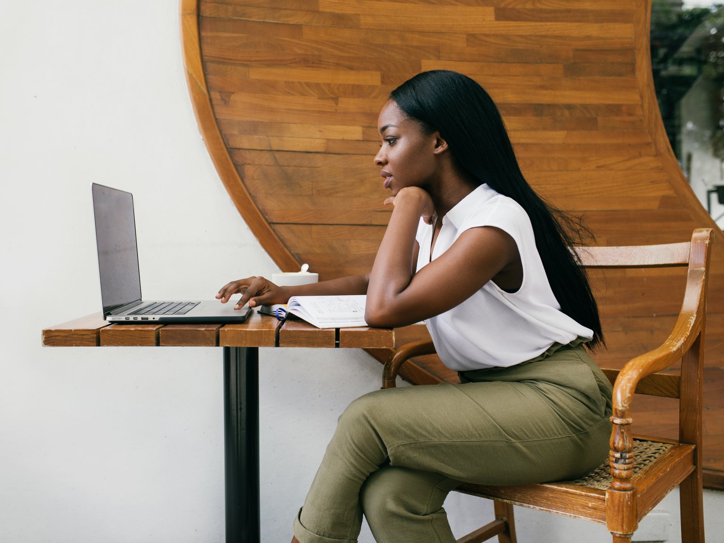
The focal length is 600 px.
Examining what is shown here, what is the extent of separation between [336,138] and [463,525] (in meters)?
1.27

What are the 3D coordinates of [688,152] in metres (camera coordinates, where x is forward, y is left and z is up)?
(2.09, -1.13, 0.41)

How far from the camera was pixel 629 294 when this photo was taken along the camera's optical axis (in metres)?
1.92

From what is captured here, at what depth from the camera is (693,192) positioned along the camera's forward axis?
200 centimetres

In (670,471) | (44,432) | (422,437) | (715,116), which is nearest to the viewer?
(422,437)

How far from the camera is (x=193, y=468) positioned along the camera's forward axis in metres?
1.82

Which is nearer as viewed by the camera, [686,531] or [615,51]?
[686,531]

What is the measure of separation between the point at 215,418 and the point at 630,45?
1777 mm

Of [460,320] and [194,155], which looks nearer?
[460,320]

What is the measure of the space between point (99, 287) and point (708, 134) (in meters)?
2.09

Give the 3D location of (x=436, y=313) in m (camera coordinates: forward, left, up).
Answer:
(1.07, -0.13, -0.07)

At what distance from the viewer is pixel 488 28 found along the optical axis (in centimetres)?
191

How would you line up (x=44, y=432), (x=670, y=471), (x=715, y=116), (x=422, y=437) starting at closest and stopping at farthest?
(x=422, y=437)
(x=670, y=471)
(x=44, y=432)
(x=715, y=116)

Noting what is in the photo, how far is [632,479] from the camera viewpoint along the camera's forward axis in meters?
1.03

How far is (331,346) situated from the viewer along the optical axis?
3.30ft

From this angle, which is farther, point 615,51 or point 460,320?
point 615,51

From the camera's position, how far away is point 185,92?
1.78 meters

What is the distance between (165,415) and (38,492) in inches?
17.1

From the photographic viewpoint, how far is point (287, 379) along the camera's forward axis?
1836 mm

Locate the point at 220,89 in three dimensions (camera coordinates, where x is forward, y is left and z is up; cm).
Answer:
(178, 42, 54)

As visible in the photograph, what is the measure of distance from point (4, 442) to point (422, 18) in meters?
1.80

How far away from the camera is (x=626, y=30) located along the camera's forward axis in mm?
1972

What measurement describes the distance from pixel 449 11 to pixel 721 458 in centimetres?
163
